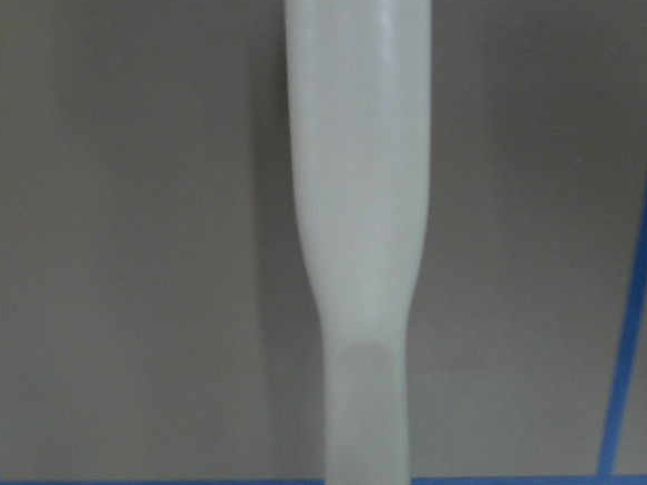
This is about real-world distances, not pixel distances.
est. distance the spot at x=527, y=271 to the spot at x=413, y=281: 159 mm
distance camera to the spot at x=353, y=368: 145 mm
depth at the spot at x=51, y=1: 252 mm
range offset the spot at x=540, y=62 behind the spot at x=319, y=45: 115 mm
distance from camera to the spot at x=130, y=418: 318 mm
